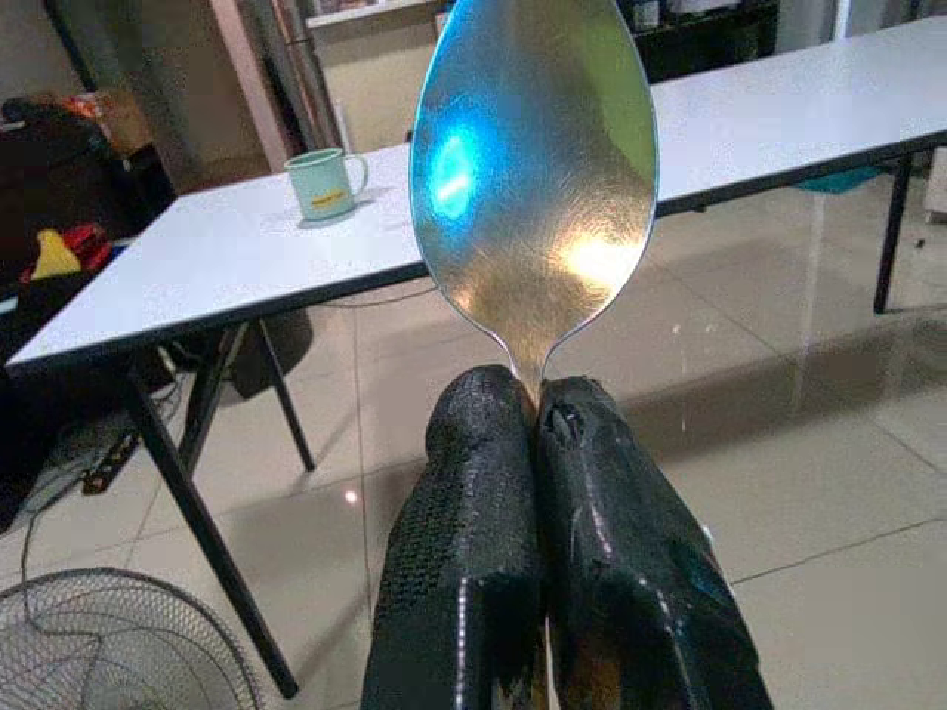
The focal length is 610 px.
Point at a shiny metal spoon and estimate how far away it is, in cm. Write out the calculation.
Position in the image: (534, 151)
Endpoints: (412, 200), (654, 200)
Apparent span = 654 - 412 = 242 px
Actual span ~ 4.4 cm
Distance from the camera = focal length * actual span / apparent span = 610 * 4.4 / 242 = 11.1 cm
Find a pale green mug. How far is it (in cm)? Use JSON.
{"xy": [317, 173], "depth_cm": 76.0}
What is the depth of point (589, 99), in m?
0.103
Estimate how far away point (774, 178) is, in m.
0.623
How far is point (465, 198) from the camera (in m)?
0.110
